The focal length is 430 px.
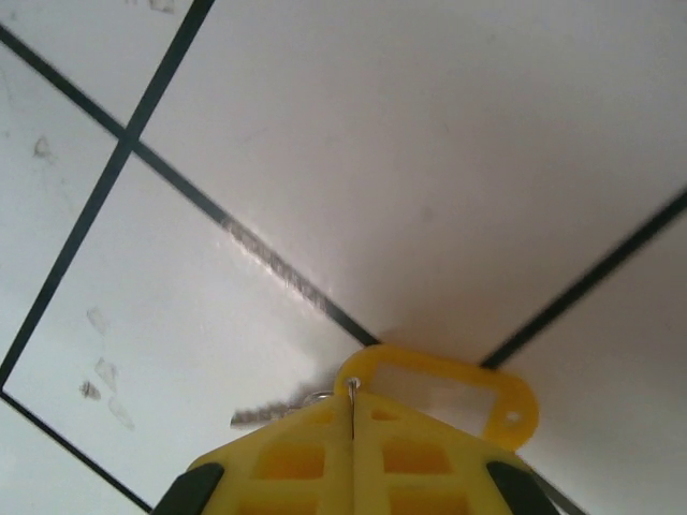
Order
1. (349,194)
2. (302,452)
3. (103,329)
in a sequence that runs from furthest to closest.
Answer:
(103,329) > (349,194) > (302,452)

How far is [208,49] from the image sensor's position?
0.090 meters

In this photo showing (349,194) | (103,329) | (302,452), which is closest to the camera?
(302,452)

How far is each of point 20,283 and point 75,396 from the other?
0.124ft

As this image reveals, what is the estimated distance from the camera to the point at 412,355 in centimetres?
10.2

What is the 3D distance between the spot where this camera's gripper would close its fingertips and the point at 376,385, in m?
0.015

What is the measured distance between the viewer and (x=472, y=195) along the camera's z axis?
8.9 centimetres

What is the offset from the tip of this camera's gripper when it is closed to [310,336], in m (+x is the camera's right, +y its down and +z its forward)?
(-0.010, -0.016, 0.014)

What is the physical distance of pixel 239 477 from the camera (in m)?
0.061

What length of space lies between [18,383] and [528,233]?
0.155 metres

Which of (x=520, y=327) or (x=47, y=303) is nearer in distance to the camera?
(x=520, y=327)

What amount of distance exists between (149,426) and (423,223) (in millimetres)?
102

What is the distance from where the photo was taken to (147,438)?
12.9 cm

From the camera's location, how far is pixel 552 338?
95 millimetres

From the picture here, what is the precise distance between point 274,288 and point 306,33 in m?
0.057

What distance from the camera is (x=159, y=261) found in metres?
0.109

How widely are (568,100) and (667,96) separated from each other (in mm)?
17

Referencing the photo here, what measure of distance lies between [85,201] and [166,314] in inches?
1.41

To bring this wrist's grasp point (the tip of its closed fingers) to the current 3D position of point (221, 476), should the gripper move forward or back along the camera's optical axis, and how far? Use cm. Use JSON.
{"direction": "back", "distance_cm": 3.2}

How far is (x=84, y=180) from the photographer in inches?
4.18

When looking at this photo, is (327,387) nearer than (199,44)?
No

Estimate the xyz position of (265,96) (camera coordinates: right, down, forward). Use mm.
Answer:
(-17, -36, 91)

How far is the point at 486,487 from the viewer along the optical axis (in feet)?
0.187

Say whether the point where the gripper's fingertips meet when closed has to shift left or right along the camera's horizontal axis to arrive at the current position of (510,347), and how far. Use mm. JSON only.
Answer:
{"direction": "right", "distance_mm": 36}

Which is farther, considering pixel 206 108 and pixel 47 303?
pixel 47 303

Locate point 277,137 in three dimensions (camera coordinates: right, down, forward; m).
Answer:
(-0.014, -0.027, 0.093)

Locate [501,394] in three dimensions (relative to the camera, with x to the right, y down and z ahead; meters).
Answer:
(0.038, 0.031, 0.100)
